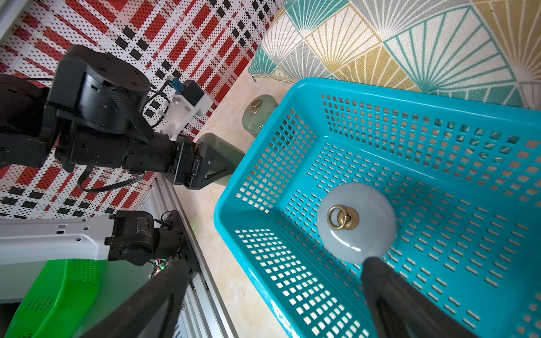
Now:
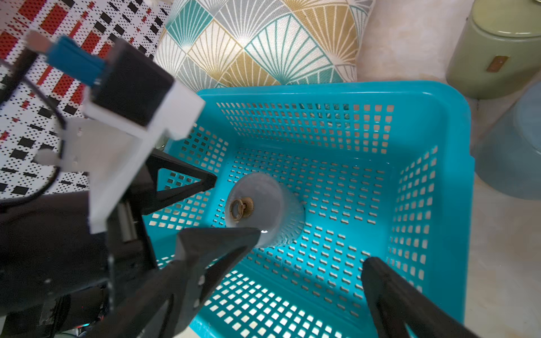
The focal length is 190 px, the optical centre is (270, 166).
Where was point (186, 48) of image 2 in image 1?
[306, 33]
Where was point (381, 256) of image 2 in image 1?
[498, 328]
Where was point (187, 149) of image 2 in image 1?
[280, 134]
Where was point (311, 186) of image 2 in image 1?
[410, 212]
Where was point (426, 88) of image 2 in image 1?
out of view
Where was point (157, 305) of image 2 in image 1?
on the gripper
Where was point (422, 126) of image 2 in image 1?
out of view
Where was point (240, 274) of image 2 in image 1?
[310, 273]
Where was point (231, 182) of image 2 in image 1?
[310, 176]
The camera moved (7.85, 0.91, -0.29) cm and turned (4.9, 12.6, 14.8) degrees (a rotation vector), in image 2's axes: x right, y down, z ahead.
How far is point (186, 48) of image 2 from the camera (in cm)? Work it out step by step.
Same point in image 1: (306, 33)
Lens distortion: small, but non-square pixels can throw off triangulation
Depth ≈ 31.2 cm
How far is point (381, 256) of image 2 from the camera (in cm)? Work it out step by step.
Same point in image 1: (498, 328)
Lens distortion: small, but non-square pixels can throw off triangulation
Depth ≈ 22.2 cm
